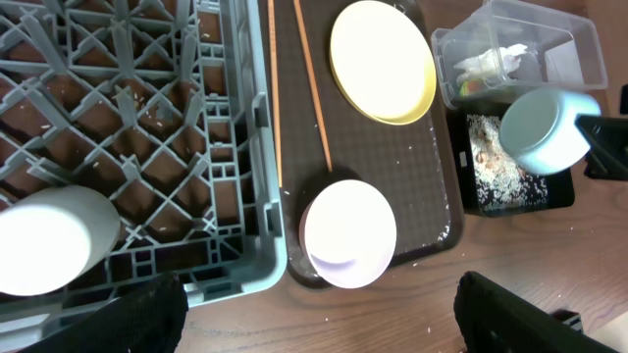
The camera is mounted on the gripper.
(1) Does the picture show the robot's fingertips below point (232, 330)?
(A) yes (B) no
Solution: B
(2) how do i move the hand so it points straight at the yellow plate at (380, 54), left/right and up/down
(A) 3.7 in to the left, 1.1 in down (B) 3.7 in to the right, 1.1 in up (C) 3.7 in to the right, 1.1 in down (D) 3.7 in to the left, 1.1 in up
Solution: B
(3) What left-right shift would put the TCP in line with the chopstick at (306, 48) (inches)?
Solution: 0.5 in to the left
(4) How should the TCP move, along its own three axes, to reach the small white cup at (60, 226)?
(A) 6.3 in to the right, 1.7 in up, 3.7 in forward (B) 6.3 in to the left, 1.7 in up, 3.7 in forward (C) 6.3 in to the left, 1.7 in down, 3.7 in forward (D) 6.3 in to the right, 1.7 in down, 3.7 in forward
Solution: C
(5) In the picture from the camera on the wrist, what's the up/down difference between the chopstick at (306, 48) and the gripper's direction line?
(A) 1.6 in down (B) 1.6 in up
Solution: B
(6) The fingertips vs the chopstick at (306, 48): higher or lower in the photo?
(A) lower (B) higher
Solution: A
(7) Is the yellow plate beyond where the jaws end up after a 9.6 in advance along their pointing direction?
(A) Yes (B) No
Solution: A
